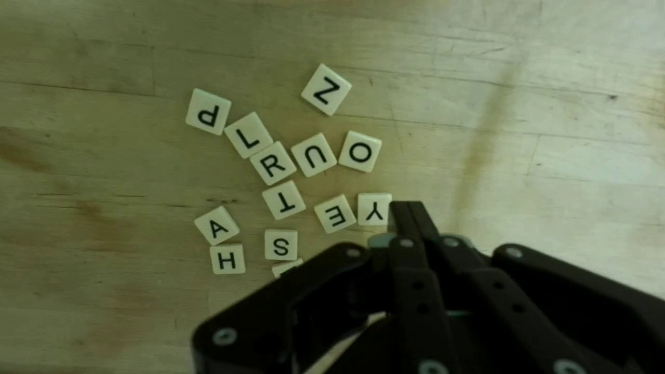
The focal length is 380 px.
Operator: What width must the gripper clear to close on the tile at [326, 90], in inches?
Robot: Approximately 0.7 inches
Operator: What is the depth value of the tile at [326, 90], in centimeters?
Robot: Approximately 18.7 centimeters
